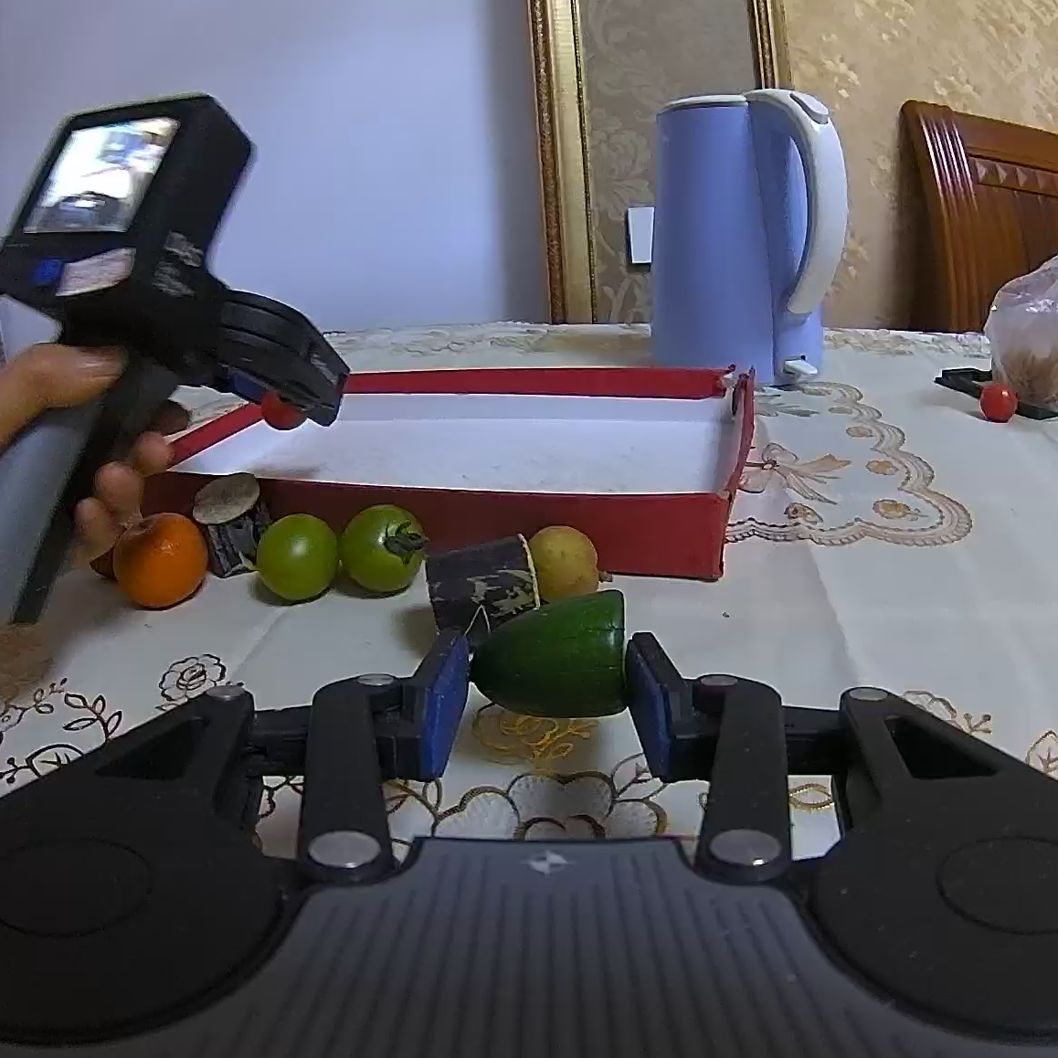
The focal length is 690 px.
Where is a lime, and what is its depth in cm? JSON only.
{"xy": [297, 550], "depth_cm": 25.0}
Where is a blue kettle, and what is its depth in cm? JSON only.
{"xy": [748, 170], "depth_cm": 45.9}
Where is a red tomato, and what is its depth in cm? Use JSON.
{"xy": [998, 401], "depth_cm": 39.9}
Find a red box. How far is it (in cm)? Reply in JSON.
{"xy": [627, 455], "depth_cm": 37.9}
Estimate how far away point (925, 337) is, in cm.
67.5
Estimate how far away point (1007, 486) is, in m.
0.31
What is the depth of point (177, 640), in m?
0.23
